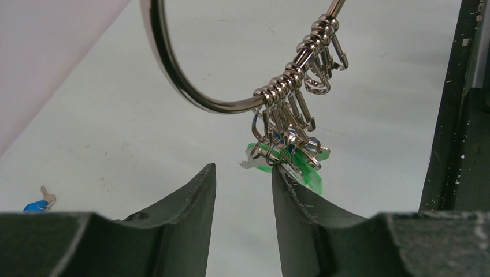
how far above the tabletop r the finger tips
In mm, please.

180mm

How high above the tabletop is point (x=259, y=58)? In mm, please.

0mm

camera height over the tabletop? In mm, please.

316mm

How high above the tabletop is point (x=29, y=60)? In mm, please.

69mm

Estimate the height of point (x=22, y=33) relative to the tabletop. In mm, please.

106mm

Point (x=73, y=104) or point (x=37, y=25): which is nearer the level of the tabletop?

Point (x=73, y=104)

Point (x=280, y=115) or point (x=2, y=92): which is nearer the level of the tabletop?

Point (x=2, y=92)

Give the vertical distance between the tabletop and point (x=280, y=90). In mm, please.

229mm

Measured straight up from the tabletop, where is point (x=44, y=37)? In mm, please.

76mm

